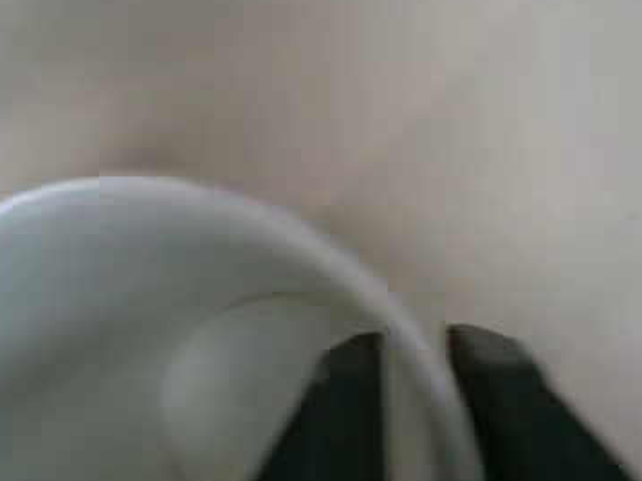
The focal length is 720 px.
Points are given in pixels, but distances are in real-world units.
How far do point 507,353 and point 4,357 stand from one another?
68 mm

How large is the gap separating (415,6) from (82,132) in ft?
0.285

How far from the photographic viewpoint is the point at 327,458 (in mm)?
67

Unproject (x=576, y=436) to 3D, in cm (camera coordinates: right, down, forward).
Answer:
(2.5, 1.9, 6.8)

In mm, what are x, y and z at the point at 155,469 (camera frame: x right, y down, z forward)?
(-32, 44, 136)

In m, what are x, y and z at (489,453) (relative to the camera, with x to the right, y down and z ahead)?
(0.017, 0.021, 0.069)

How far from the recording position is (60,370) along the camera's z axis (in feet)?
0.373

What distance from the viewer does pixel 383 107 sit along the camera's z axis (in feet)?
0.533

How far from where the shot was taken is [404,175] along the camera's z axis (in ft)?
0.525

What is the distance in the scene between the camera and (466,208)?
0.514 feet

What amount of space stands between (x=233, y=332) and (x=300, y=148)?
4.9 cm

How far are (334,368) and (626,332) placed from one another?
0.093m

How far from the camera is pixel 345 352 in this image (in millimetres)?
83

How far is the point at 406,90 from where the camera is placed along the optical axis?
6.36 inches

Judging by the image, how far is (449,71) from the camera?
0.524ft

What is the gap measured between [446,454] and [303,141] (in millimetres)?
104

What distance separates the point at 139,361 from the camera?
0.439ft

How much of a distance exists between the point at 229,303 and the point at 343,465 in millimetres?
74
